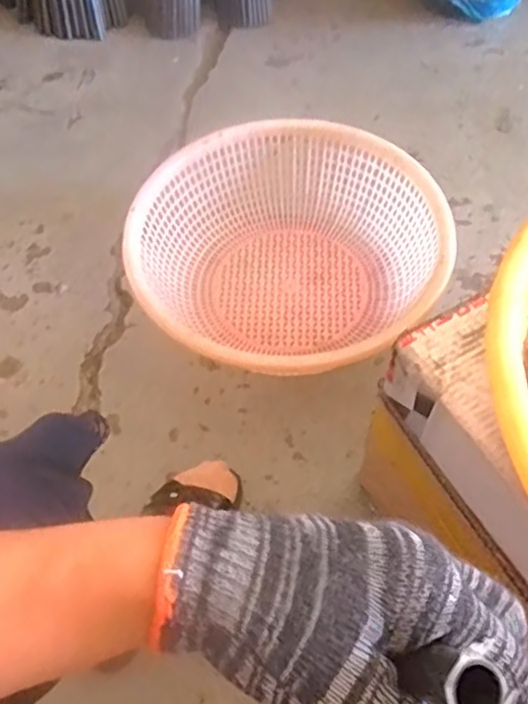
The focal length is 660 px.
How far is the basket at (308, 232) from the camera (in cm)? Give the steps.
Endpoints: (122, 246), (455, 246)
Physical span ≈ 44.8 cm
Span in the image = 455 − 122 = 333 px
Distance = focal length × physical span / span in the image = 660 × 44.8 / 333 = 88.8 cm
